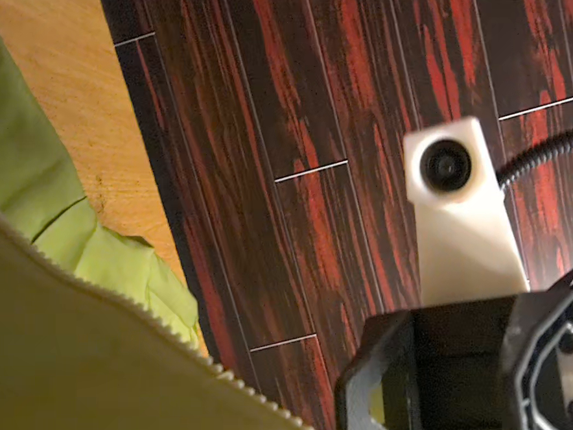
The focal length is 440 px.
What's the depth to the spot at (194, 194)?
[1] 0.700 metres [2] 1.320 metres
1
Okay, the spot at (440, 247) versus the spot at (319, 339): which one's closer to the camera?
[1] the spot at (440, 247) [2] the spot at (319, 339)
1
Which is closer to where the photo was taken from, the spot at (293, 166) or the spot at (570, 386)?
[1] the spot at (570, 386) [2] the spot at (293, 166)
1
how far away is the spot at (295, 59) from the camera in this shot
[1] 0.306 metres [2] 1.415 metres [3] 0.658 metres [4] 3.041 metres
3
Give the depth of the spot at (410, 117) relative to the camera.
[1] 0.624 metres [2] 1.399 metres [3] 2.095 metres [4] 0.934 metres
1
